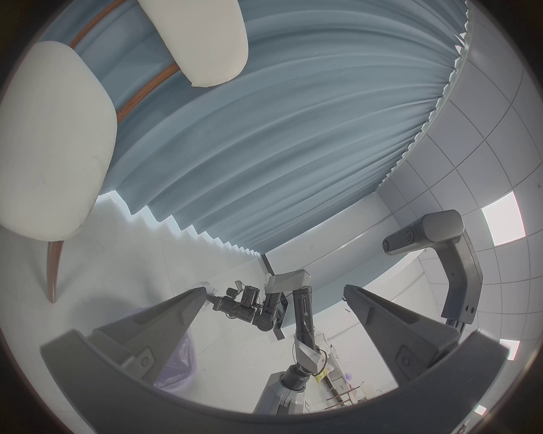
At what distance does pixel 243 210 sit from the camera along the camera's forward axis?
1094 mm

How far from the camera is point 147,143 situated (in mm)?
383

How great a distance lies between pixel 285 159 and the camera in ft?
2.82

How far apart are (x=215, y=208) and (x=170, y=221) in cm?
33.6

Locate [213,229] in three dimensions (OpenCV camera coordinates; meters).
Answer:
(-0.490, 0.098, 1.174)

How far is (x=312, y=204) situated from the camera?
1.69m

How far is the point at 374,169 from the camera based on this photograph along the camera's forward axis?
1601mm

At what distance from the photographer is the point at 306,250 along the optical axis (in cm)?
275.4

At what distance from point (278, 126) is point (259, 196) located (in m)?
0.52

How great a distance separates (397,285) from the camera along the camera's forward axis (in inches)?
82.55

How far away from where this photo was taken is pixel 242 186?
2.855 feet

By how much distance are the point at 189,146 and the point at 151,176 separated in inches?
8.52

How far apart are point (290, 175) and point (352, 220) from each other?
7.507 ft

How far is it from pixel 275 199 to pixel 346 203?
179.7 centimetres

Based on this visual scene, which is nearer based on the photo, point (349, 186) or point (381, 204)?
point (349, 186)

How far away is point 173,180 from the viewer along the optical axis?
0.53m

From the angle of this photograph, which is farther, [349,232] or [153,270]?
[349,232]

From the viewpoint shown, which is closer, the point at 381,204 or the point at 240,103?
the point at 240,103

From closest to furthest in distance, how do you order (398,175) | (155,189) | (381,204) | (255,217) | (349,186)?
(155,189), (255,217), (349,186), (398,175), (381,204)

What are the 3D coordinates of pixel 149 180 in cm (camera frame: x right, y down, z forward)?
(-52.4, -15.8, 50.4)

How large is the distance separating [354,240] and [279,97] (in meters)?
2.82

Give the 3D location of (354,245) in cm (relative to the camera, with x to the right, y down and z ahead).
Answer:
(160.0, 54.8, 259.5)

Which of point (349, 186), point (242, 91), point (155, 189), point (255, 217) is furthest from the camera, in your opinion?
point (349, 186)
